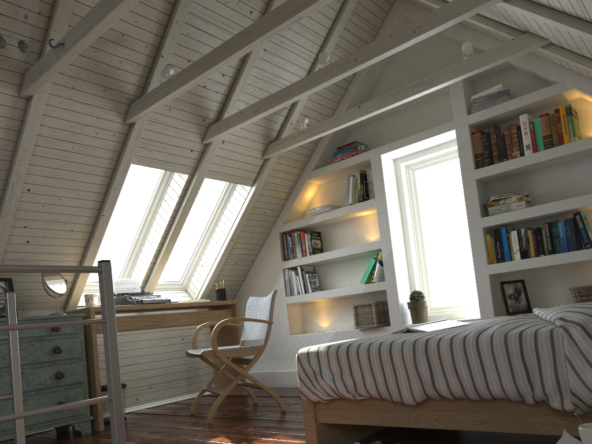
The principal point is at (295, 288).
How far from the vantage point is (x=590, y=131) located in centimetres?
318

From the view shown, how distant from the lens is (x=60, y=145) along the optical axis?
2.95 m

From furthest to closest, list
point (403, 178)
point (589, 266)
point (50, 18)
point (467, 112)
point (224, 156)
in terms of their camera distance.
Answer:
point (403, 178), point (224, 156), point (467, 112), point (589, 266), point (50, 18)

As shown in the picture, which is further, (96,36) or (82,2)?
(82,2)

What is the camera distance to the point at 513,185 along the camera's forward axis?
3.49 meters

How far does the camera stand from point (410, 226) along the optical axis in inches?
159

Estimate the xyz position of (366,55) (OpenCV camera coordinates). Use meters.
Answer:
(0.37, -1.22, 2.67)

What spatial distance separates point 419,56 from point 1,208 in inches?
123

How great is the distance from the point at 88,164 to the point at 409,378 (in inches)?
95.5

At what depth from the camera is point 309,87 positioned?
9.60 ft

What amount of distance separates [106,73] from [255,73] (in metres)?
1.03

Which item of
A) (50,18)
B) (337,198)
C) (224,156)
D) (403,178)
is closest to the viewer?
(50,18)

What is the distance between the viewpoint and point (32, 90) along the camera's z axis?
2.59m

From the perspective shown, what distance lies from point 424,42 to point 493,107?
3.02ft

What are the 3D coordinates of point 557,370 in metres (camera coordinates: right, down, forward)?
(0.73, 0.23, 1.41)

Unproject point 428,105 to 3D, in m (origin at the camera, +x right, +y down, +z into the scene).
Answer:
(1.01, -1.40, 3.89)

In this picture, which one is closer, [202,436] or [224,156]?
[202,436]

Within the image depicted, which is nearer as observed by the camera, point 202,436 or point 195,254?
point 202,436

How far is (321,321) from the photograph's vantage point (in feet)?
15.0

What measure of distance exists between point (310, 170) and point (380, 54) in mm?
1798

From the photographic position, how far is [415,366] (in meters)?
1.70

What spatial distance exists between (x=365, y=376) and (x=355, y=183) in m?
2.56

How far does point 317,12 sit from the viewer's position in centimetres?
346
